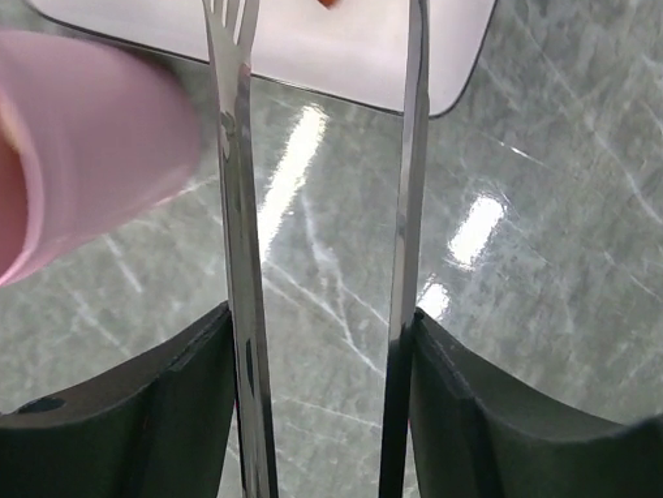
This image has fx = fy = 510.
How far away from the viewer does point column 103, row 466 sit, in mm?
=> 65
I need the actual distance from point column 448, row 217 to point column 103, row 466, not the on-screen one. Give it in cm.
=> 28.0
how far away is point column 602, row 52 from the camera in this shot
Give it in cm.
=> 28.5
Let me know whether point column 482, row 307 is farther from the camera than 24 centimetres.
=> Yes
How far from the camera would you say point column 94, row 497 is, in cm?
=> 6.3
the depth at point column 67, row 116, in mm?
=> 193
